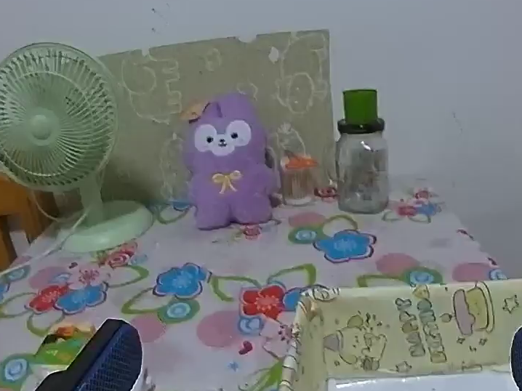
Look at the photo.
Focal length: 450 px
(1) How wide should I open the fingers to get around the plush in mm? Use a full sentence.
Solution: In reality, the plush is 127 mm wide.
(2) How far into the scene is the plush, counting from the camera in mm? Use a full sentence.
Solution: Looking through the camera, the plush is about 676 mm away.
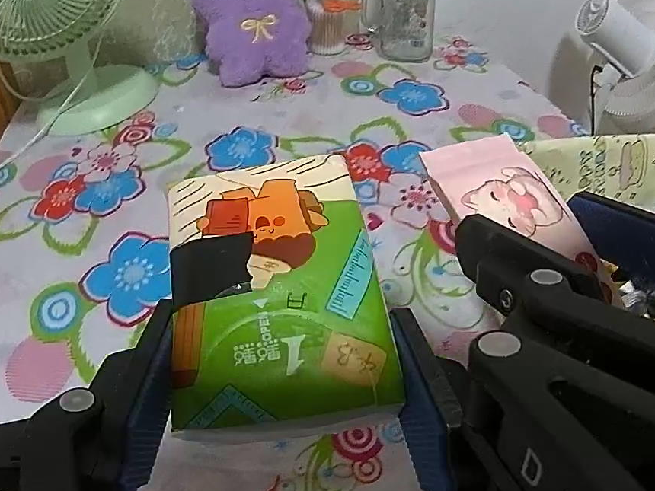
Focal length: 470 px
(3) How wide should I open the fingers to get around the green tissue pack in mm? Use a full sentence.
Solution: In reality, the green tissue pack is 48 mm wide.
(4) How far into the scene is the green tissue pack, counting from the camera in mm? Use a full sentence.
Solution: Looking through the camera, the green tissue pack is about 100 mm away.
